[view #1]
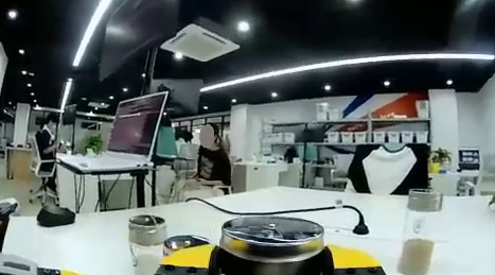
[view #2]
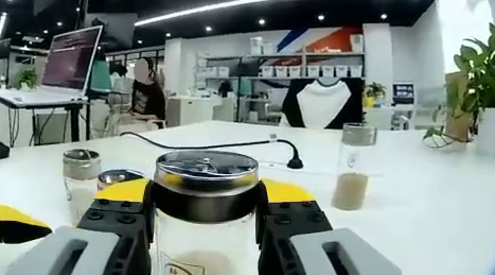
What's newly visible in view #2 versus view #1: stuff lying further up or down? down
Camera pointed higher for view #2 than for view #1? no
